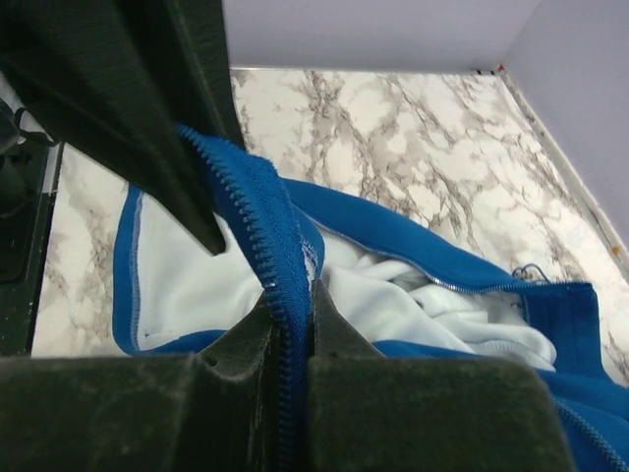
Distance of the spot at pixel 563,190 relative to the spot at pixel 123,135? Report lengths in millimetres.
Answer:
About 644 mm apart.
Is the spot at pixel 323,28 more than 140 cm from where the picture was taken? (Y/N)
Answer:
N
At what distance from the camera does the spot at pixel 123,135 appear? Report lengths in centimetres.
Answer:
I'd estimate 10.2 cm.
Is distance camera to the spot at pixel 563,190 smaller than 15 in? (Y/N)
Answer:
N
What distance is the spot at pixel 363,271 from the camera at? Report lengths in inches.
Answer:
The spot at pixel 363,271 sits about 16.1 in away.
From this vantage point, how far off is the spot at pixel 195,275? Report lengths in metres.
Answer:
It's roughly 0.408 m from the lens.
